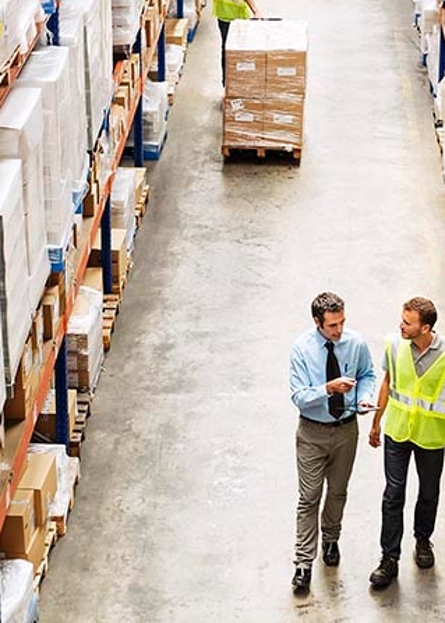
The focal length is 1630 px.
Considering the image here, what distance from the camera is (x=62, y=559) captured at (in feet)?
31.8

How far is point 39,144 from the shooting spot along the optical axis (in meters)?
8.28

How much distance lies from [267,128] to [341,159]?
0.81 meters

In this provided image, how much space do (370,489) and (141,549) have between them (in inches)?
61.9

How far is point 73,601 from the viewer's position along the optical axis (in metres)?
9.26

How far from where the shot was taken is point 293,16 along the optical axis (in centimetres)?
2027

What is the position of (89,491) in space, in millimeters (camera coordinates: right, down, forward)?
(-843, 1145, 10399)

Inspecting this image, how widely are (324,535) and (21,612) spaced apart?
1936 millimetres

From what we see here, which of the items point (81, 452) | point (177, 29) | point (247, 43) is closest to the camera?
point (81, 452)

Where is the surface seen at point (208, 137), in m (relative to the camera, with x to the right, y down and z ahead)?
(-0.14, -1.78, 16.64)

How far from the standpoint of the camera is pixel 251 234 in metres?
14.3

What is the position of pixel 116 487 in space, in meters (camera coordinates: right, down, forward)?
(-0.68, 1.12, 10.43)

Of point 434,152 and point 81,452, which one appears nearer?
point 81,452

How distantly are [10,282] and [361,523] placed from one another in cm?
346

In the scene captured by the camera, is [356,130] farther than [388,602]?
Yes

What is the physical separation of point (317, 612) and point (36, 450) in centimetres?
198

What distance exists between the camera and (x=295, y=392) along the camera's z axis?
8850mm

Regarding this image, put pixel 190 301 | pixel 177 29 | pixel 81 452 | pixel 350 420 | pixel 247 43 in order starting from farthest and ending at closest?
pixel 177 29, pixel 247 43, pixel 190 301, pixel 81 452, pixel 350 420

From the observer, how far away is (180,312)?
42.2ft

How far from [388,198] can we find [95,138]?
4971mm

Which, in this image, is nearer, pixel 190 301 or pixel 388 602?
pixel 388 602

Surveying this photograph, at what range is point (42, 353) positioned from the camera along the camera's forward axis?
30.4ft

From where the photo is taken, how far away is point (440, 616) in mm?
9046
